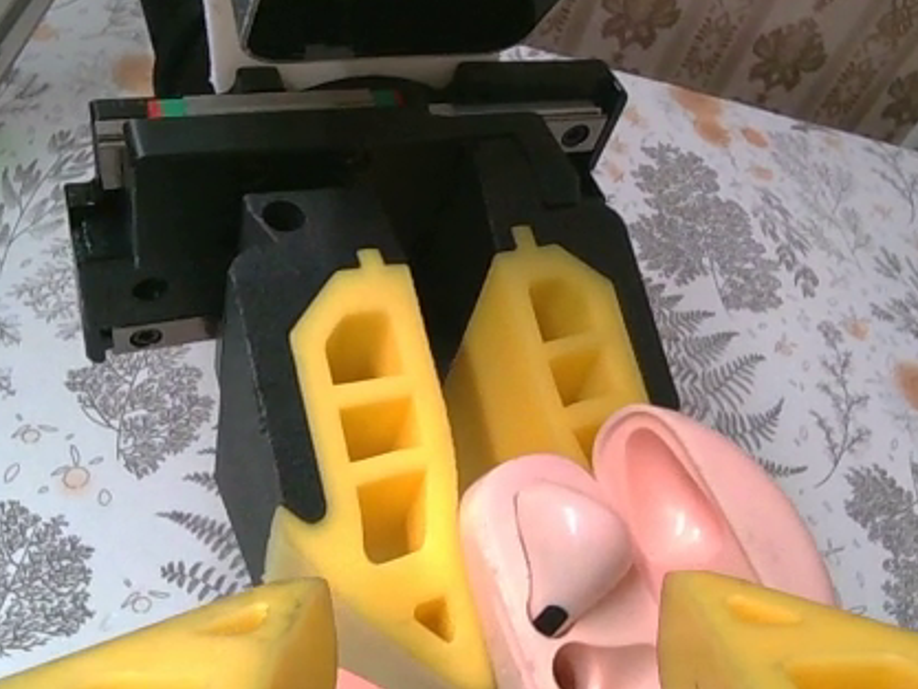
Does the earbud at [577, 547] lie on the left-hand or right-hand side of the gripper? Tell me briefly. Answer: Right, judging by the image.
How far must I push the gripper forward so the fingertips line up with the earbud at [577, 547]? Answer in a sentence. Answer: That'd be 14 millimetres.
